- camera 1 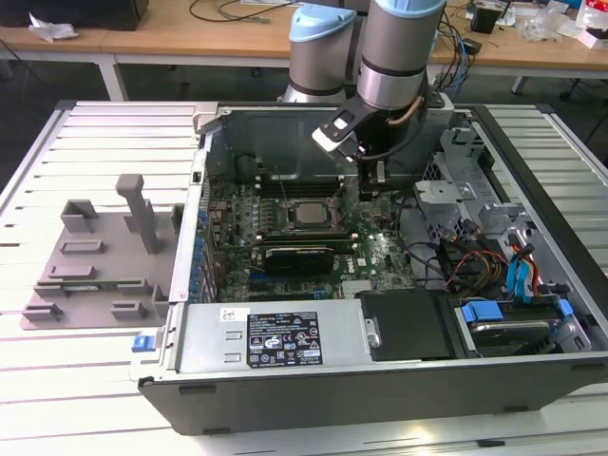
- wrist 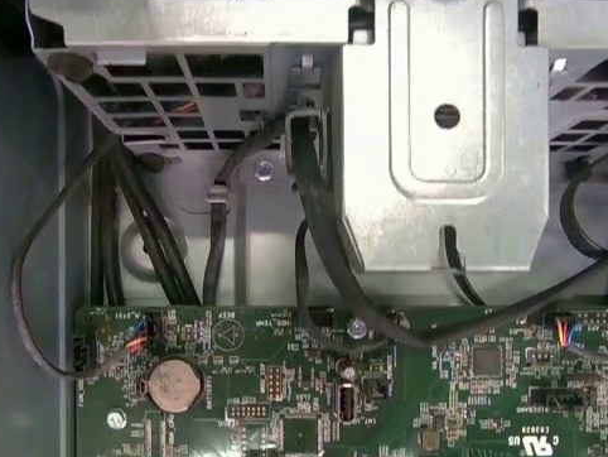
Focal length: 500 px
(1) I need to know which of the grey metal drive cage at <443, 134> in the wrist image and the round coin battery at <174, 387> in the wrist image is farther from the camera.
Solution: Probably the round coin battery.
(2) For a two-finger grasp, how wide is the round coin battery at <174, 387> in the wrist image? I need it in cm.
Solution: About 2.2 cm across.
